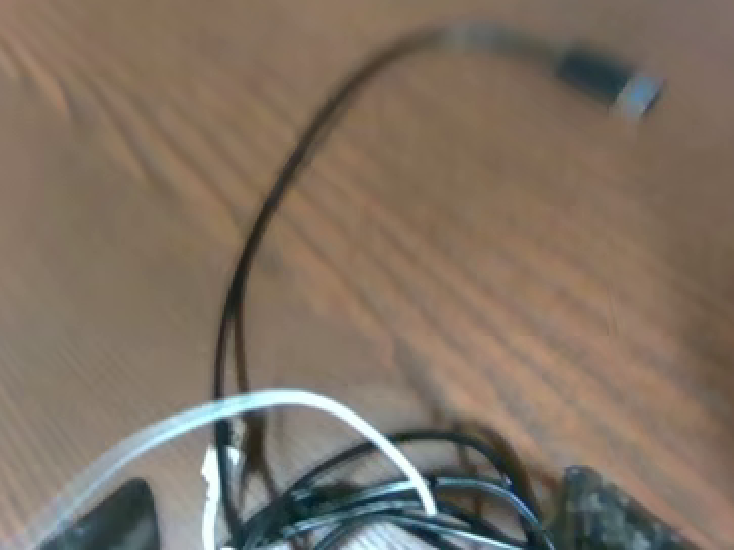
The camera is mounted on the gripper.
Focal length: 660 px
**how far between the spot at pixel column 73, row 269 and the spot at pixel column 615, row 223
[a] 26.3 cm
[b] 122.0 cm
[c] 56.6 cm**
[a] 26.3 cm

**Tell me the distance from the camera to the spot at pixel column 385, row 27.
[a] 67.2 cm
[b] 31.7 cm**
[b] 31.7 cm

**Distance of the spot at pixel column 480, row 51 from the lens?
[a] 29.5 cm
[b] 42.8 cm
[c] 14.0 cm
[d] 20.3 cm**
[a] 29.5 cm

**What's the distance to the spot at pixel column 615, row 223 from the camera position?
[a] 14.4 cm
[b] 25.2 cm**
[b] 25.2 cm

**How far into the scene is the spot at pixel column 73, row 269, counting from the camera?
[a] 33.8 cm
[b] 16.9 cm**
[a] 33.8 cm

